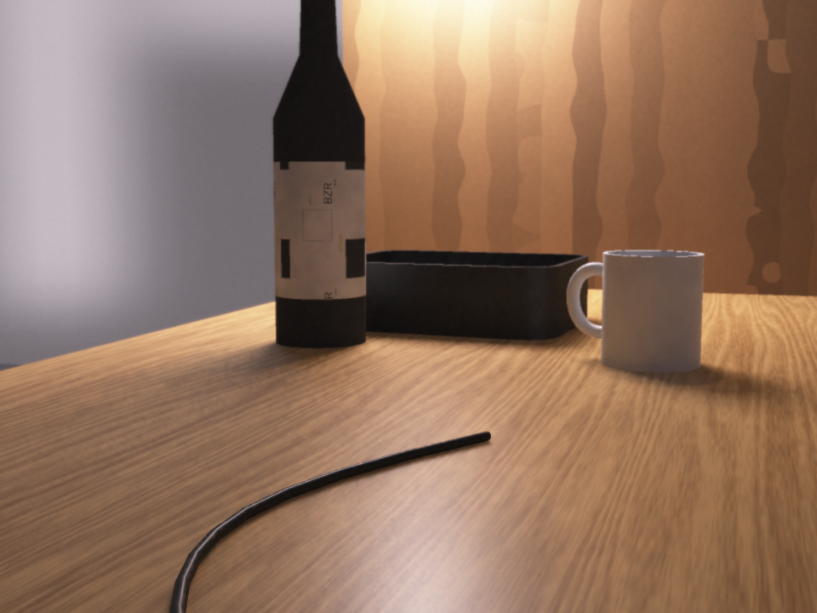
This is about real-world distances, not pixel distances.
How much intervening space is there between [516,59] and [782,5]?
1.040 feet

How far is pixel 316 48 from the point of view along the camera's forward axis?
0.87 meters

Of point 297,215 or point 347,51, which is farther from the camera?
point 347,51

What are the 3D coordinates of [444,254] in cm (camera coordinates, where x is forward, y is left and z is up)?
(112.1, -3.8, 5.4)

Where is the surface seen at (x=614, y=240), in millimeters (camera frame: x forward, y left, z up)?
(1334, -255, 82)

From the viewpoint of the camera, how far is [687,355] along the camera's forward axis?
768mm

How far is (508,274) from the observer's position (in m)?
0.92

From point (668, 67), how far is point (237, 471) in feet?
3.12

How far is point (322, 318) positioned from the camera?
86.9 centimetres

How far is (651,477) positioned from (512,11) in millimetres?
957

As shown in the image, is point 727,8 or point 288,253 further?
point 727,8

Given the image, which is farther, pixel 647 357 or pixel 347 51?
pixel 347 51

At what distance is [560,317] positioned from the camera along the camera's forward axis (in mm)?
938

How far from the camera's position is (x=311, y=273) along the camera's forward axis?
0.86 meters

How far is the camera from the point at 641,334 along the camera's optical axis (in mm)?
764

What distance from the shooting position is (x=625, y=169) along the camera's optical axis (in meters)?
1.32

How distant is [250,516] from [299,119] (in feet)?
1.58
